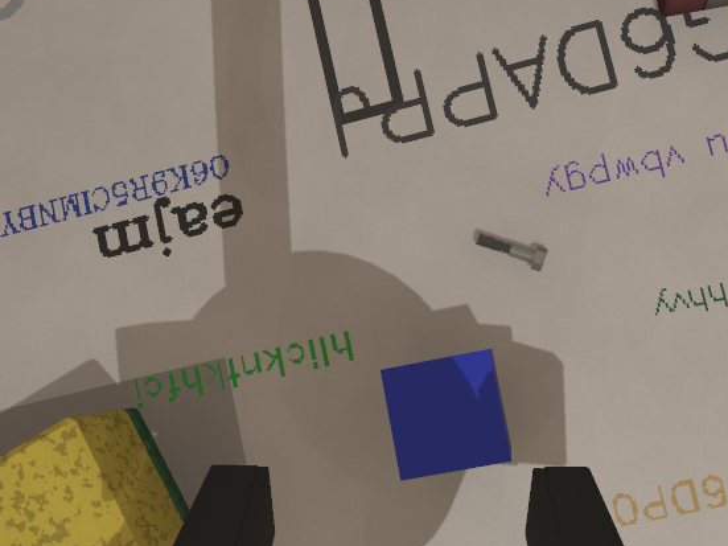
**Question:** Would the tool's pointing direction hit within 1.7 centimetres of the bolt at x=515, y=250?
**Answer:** no

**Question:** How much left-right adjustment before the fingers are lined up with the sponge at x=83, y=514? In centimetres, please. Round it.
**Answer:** left by 8 centimetres

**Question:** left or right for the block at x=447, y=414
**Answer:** right

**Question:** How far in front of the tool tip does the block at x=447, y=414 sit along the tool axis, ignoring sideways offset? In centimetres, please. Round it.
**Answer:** ~4 centimetres

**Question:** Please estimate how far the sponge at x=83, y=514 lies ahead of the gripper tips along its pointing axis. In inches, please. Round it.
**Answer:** ~1 inch

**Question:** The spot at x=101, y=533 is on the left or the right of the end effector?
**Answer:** left

